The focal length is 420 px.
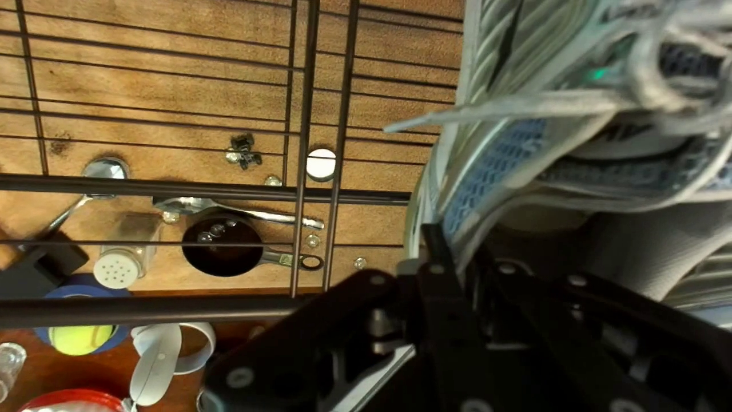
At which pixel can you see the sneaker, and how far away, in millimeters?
(497, 166), 138 millimeters

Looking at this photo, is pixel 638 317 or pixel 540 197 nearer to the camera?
pixel 638 317

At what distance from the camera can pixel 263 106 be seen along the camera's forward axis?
18.96 inches

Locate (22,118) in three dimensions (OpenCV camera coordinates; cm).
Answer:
(-35.9, -9.2, 43.6)

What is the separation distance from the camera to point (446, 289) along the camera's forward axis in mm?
111

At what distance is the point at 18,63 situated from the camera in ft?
1.366

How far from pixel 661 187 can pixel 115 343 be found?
612 millimetres

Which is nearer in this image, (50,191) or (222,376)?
(222,376)

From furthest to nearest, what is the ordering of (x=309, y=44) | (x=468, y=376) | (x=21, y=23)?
(x=21, y=23) → (x=309, y=44) → (x=468, y=376)

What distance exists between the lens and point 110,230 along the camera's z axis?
19.60 inches

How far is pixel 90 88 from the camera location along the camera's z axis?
438mm

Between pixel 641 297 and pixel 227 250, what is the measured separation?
48.9 cm

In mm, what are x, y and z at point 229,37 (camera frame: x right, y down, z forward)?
(-148, -181, 447)

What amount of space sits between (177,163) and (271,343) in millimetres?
449

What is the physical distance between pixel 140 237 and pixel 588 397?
48.4cm

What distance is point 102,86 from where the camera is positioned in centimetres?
44.0

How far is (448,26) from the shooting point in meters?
0.486

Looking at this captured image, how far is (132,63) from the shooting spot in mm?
438

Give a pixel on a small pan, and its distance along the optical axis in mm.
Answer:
(220, 243), 514 mm
